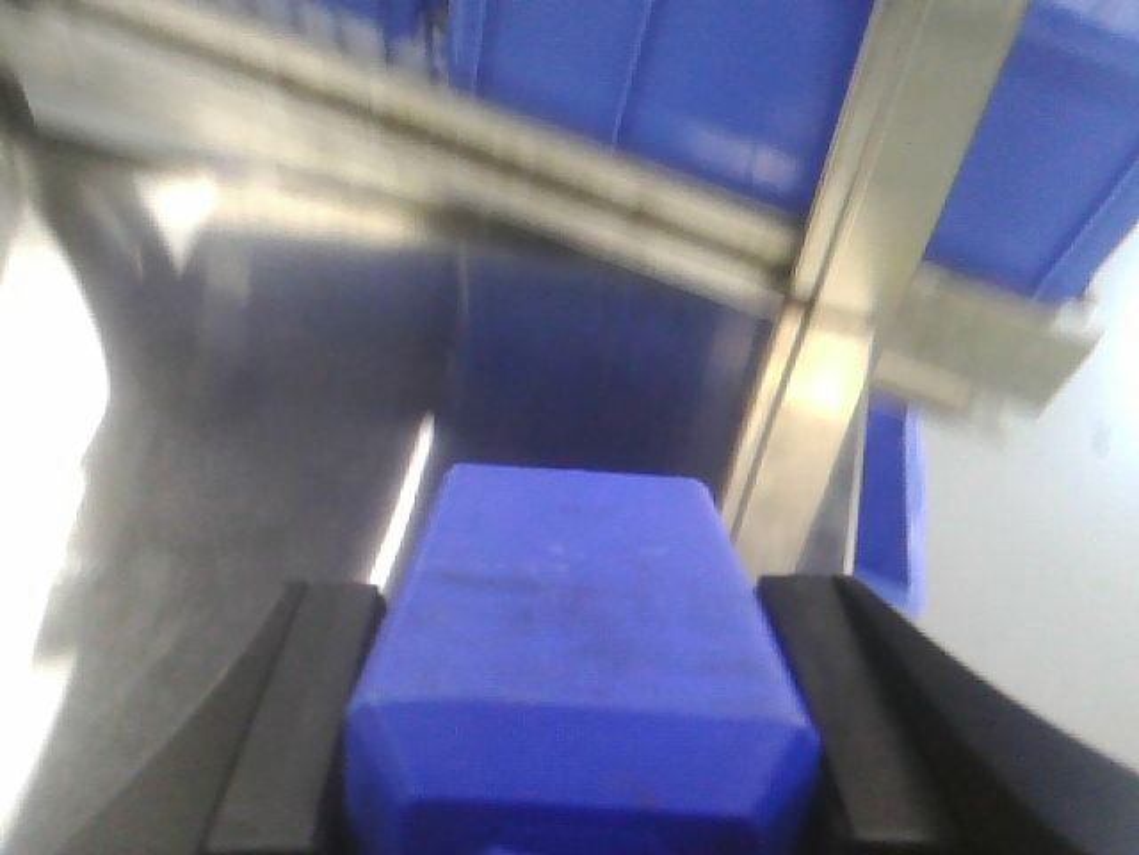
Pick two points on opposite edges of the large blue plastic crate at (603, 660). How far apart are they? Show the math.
Actual span ≈ 3.9 cm
Edges: (369, 660), (780, 660)
Span in pixels = 780 − 369 = 411 px
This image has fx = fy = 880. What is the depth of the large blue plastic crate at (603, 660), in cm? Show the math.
Depth = focal length × actual span ÷ span in pixels = 880 × 3.9 ÷ 411 = 8.4 cm
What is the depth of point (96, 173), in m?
0.567
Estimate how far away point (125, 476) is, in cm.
39.1
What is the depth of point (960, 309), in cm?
56.0
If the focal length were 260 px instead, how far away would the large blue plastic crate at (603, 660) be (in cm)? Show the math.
Depth = focal length × actual span ÷ span in pixels = 260 × 3.9 ÷ 411 = 2.5 cm
